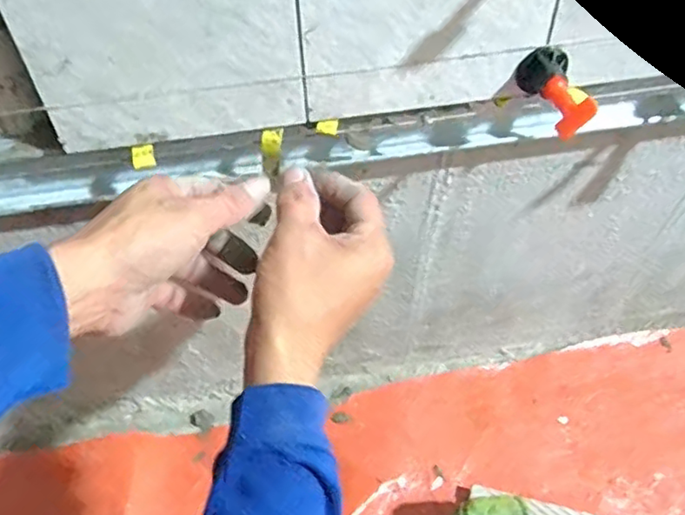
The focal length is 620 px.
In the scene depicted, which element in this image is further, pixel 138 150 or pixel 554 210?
pixel 554 210

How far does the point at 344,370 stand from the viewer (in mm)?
693

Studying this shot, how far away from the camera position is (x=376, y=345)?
674 millimetres

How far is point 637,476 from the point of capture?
24.67 inches

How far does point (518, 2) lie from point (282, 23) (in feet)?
0.441

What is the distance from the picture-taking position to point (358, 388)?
69.1 cm

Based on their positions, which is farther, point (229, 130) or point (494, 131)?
point (494, 131)

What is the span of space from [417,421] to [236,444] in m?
0.397

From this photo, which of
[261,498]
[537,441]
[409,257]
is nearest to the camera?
[261,498]

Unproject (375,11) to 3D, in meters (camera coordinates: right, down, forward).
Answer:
(0.019, -0.136, 0.343)

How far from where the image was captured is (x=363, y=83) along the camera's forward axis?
377 millimetres

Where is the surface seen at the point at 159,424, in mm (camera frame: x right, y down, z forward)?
(-204, 187, 692)

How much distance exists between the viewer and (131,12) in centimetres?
32.2

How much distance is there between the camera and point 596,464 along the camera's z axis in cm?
63.7

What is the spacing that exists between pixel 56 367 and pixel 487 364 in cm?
51.8

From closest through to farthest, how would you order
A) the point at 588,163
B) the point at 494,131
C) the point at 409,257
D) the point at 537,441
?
the point at 494,131 → the point at 588,163 → the point at 409,257 → the point at 537,441

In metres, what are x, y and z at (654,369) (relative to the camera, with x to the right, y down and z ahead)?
(0.349, 0.125, 0.694)

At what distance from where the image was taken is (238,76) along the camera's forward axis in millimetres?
360

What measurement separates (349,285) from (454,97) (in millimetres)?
150

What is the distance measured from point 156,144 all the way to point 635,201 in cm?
40.6

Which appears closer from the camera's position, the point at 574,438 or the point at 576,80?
the point at 576,80

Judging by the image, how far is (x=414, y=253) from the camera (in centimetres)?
55.0

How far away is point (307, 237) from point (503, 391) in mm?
430
